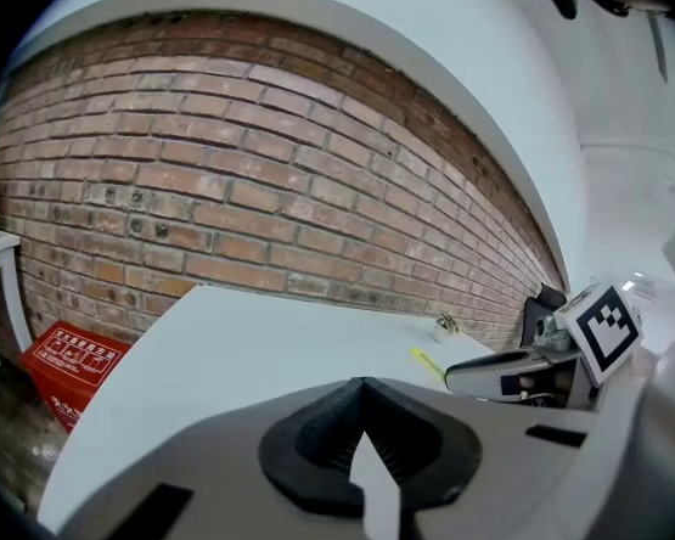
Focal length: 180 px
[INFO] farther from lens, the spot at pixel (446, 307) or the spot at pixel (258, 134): the spot at pixel (446, 307)
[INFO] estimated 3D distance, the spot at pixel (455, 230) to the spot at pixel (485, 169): 31 cm
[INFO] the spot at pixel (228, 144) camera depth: 33 cm
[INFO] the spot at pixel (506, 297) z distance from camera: 80 cm
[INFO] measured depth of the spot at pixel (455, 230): 56 cm
